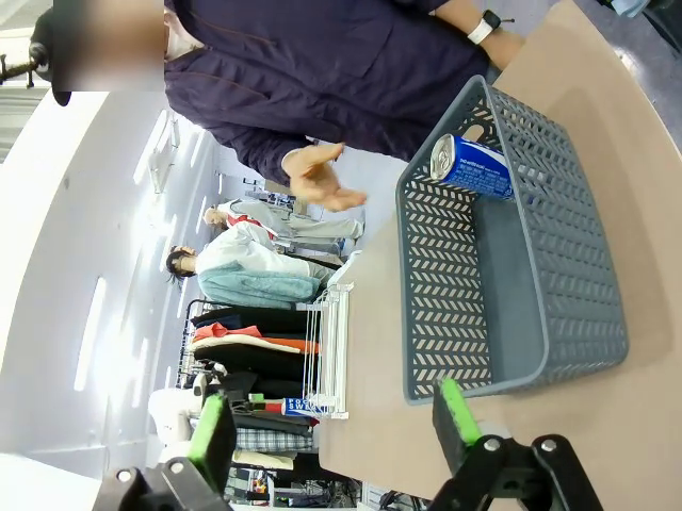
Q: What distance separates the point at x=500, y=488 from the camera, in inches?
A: 3.4
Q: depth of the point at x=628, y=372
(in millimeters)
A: 298
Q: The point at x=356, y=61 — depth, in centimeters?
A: 59.3
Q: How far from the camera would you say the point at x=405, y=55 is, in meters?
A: 0.585
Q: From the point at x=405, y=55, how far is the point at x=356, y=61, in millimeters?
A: 84
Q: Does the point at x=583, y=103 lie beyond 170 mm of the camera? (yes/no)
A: yes
